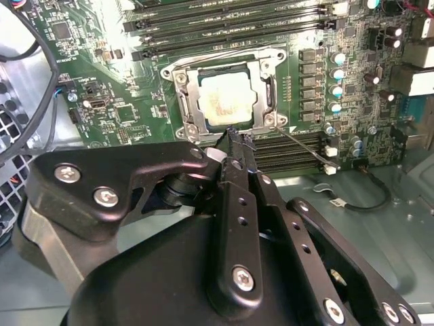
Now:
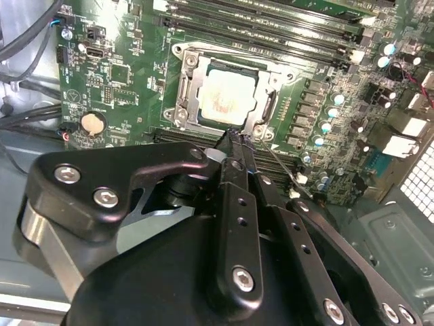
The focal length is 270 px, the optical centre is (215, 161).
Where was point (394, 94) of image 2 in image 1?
[399, 29]
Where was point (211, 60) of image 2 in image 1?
[198, 70]
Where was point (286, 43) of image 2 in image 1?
[264, 26]
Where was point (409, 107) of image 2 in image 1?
[424, 37]
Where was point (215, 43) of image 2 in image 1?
[196, 53]
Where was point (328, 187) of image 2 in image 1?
[366, 150]
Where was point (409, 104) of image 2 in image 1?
[422, 33]
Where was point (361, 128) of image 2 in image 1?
[376, 79]
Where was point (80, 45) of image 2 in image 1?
[85, 102]
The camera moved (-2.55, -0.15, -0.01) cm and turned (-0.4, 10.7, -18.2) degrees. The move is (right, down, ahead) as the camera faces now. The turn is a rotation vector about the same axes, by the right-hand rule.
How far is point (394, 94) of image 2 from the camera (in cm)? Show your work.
Same point in image 1: (399, 29)
Lens distortion: small
With the camera's turn undone = (399, 29) rotated by (0.4, -10.7, 18.2) degrees = (361, 91)
Disparity in x = 361 - 394 = -33 px
Pixels from centre = 361 - 215 = 146 px
Depth = (focal length * move right - pixels from centre * move ahead) / disparity = (270 * (-2.55) - 146 * (-0.01)) / (-33) = (-688.5 - (-1.46)) / (-33) = -687.04 / (-33) = 20.8 cm
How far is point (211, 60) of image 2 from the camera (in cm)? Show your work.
Same point in image 1: (198, 70)
Lens distortion: small
With the camera's turn undone = (198, 70) rotated by (0.4, -10.7, 18.2) degrees = (178, 57)
Disparity in x = 178 - 211 = -33 px
Pixels from centre = 178 - 215 = -37 px
Depth = (focal length * move right - pixels from centre * move ahead) / disparity = (270 * (-2.55) - (-37) * (-0.01)) / (-33) = (-688.5 - 0.37) / (-33) = -688.87 / (-33) = 20.9 cm
